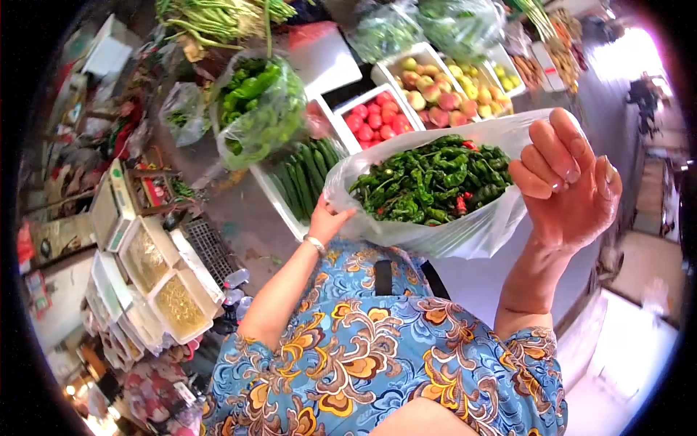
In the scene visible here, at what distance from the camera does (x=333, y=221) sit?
45.1 cm

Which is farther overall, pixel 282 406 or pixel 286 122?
pixel 286 122

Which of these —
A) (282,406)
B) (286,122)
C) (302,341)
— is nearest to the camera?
(282,406)

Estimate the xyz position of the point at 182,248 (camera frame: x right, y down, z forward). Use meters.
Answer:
(-0.828, 0.143, 0.816)

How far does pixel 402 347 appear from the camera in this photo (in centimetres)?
18.6

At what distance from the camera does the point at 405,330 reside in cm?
21.1

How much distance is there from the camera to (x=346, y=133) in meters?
0.855

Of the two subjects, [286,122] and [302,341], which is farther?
[286,122]

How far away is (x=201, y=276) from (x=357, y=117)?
992 millimetres

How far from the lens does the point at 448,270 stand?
3.865 ft

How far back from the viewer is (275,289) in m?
0.366

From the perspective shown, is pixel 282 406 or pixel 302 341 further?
pixel 302 341

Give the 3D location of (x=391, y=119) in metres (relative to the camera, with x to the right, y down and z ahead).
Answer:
(0.145, -0.421, 0.880)

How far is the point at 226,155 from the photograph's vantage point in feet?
2.141

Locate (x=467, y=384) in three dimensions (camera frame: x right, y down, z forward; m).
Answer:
(0.096, 0.145, 0.136)

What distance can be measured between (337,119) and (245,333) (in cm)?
80.3

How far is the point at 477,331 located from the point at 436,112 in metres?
0.882

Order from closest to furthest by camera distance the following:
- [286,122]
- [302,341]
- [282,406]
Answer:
[282,406], [302,341], [286,122]

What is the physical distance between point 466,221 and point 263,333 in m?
0.354

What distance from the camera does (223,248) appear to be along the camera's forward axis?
1191 millimetres

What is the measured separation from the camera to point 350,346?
19.0 centimetres

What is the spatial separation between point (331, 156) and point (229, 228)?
0.836 metres

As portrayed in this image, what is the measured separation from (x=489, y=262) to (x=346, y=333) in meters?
1.268
